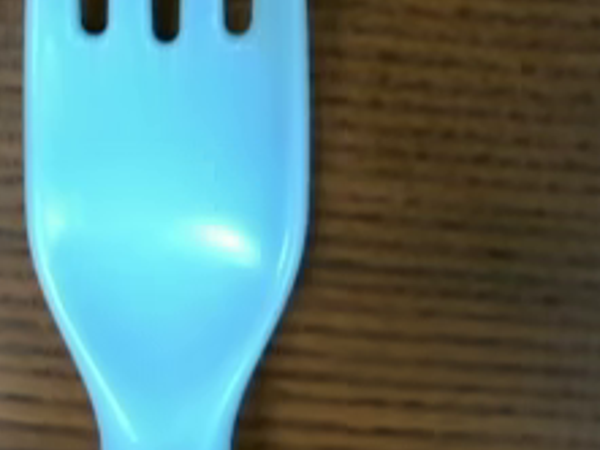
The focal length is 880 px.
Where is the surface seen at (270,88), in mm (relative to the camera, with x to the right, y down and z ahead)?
(-3, -12, 77)

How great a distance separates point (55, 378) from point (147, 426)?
14 millimetres

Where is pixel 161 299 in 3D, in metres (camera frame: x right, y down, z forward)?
(-0.013, 0.007, 0.078)

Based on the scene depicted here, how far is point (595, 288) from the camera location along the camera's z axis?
3.64 inches

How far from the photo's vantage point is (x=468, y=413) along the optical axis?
0.309ft

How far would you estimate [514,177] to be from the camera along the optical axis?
0.089m

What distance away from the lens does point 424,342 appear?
9.2cm

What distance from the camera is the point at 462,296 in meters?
0.091

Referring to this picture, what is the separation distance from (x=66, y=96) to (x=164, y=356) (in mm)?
25

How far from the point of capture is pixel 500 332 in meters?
0.092

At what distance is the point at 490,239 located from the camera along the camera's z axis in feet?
0.294

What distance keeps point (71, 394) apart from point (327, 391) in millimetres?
26

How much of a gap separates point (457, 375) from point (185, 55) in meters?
0.043

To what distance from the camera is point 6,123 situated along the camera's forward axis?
0.080 m

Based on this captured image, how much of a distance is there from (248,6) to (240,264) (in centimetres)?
2.3

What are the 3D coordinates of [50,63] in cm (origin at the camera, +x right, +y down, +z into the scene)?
(-2.1, -1.4, 7.4)

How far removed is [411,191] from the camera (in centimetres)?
8.7

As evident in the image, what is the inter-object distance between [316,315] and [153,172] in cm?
2.4
